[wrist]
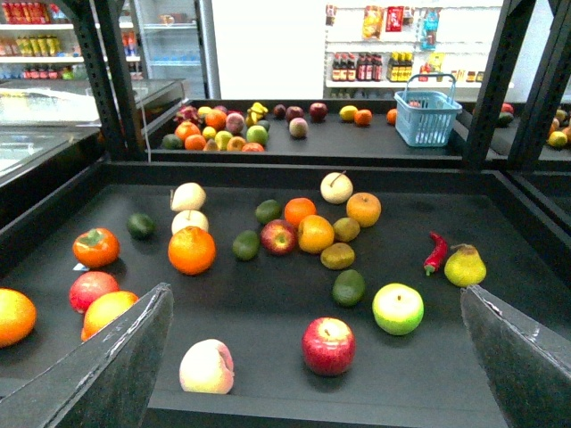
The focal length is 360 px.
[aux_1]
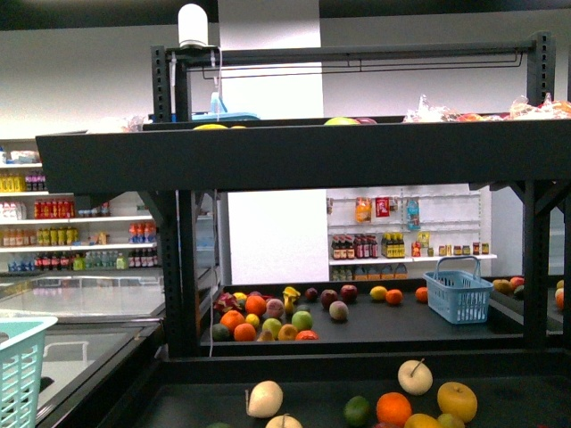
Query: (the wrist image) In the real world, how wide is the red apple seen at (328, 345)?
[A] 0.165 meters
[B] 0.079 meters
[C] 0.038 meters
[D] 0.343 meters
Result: B
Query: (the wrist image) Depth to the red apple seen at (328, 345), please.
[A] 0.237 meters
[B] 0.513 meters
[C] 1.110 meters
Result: B
